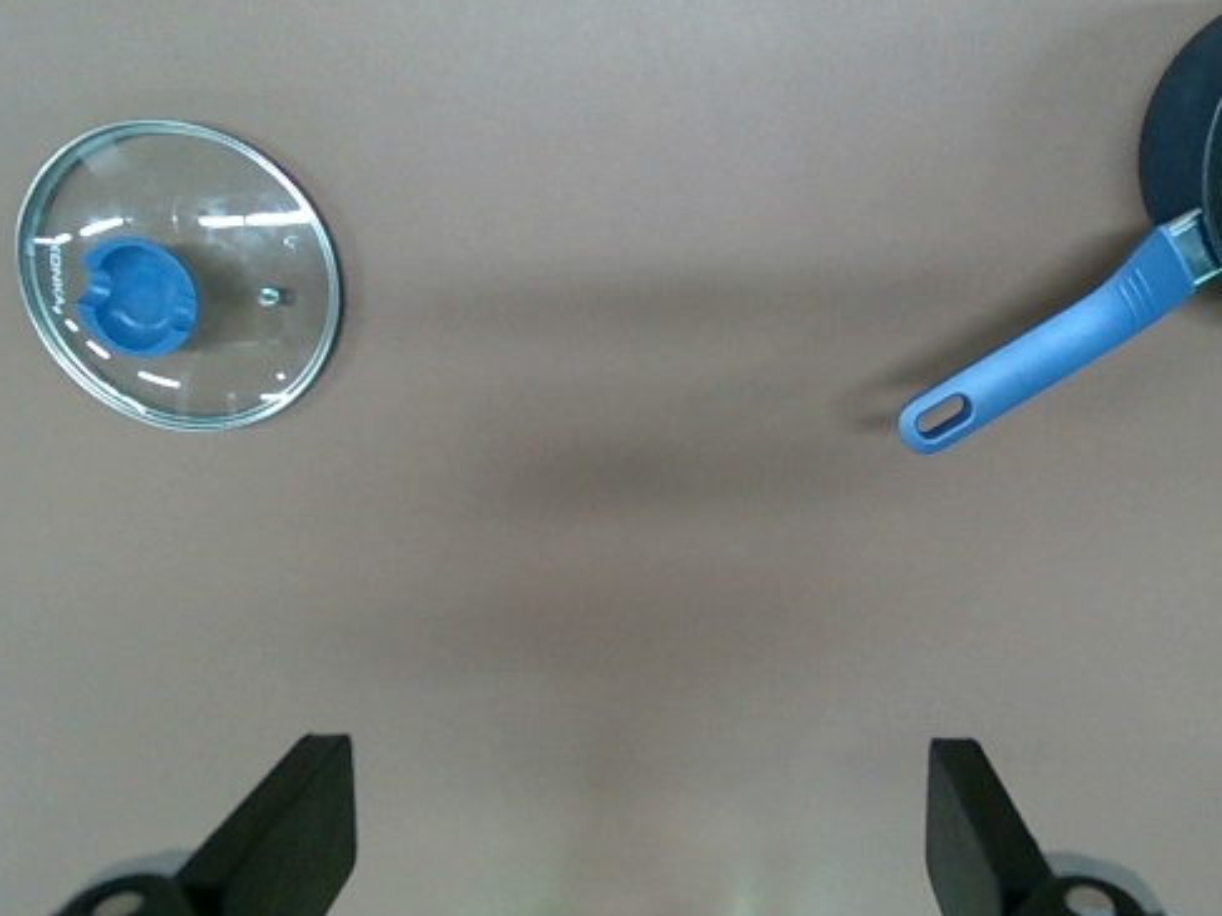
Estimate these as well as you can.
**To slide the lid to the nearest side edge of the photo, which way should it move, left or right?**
Left.

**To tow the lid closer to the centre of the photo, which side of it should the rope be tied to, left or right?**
Right.

